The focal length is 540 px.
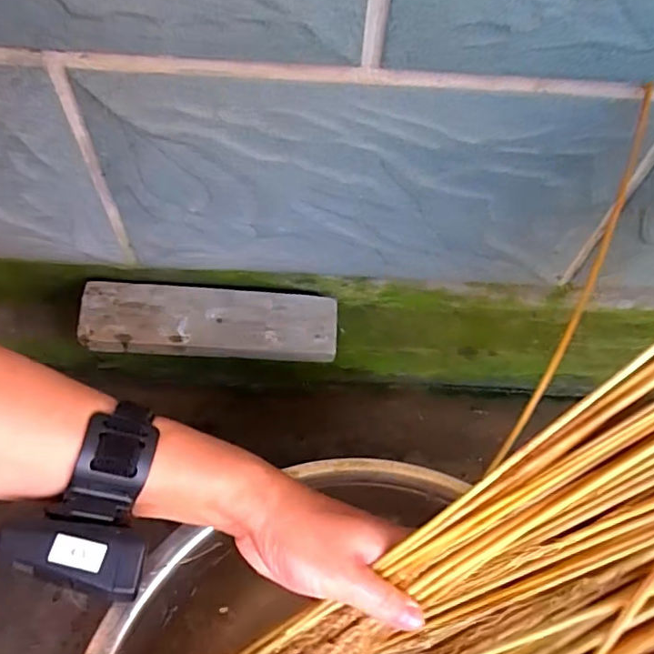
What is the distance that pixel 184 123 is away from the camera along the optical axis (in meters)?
0.377

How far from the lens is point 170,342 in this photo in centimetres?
51.2

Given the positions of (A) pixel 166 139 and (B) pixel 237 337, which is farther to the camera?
(B) pixel 237 337

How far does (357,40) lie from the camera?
1.087 ft

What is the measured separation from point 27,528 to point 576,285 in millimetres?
492

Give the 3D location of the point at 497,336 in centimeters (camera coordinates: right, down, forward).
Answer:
(17.3, 0.9, 55.4)

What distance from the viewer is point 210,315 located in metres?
0.518

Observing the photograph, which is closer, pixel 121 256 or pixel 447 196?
pixel 447 196

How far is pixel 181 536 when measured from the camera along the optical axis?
0.394 metres

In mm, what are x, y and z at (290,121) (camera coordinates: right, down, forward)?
(-25, -140, 374)

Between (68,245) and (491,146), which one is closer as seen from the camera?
(491,146)

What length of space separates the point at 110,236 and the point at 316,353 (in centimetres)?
21.3

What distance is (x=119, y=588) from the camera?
26.4 cm

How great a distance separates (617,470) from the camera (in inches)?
10.95

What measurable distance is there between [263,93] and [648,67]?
9.43 inches

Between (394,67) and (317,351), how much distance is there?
0.257m

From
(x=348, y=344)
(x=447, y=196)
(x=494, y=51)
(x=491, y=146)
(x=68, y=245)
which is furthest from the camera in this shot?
(x=348, y=344)

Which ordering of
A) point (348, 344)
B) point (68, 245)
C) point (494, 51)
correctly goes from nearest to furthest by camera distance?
1. point (494, 51)
2. point (68, 245)
3. point (348, 344)

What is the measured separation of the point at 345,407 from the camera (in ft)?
1.960

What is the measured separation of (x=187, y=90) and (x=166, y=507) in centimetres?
26.4

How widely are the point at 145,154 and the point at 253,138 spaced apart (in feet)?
0.266

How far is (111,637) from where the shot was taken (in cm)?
35.7

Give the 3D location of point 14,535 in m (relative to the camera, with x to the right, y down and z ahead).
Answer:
(-0.152, 0.101, 0.262)
